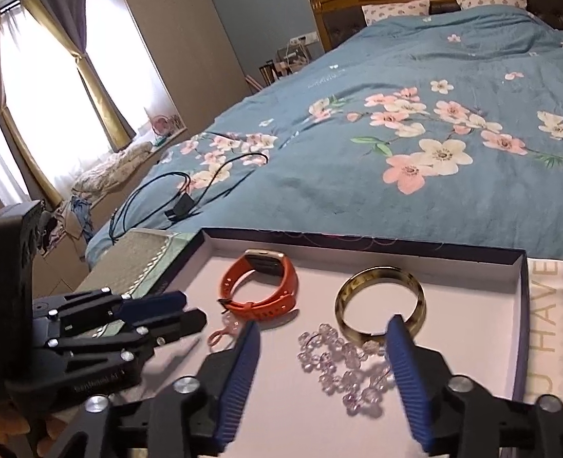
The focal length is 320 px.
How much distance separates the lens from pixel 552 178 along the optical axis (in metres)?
0.31

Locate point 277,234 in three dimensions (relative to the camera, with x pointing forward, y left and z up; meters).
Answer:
(0.270, 0.003, -0.005)

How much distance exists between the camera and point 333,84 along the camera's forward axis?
879 millimetres

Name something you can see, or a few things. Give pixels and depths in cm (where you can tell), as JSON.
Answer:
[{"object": "watch", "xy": [287, 291], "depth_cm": 23.5}, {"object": "tray", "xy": [310, 437], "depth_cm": 15.4}, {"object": "bead bracelet", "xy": [346, 365]}, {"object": "bangle", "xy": [346, 298]}]

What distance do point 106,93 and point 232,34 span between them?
1229mm

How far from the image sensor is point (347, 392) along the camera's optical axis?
0.17 m

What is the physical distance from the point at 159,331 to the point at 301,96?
964 mm

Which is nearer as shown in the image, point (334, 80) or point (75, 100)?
point (334, 80)

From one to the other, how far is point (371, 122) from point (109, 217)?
6.385 ft

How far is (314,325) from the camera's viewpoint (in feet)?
0.71

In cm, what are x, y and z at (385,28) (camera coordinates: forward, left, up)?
(146.0, -54.2, 115.6)

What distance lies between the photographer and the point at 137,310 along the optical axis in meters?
0.22

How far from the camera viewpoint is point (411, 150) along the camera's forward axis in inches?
17.67

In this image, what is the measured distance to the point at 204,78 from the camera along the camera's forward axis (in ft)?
7.96

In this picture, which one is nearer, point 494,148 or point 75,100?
point 494,148

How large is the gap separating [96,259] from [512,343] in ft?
3.37

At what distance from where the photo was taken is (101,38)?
6.313 ft

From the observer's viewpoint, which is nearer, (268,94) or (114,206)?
(268,94)
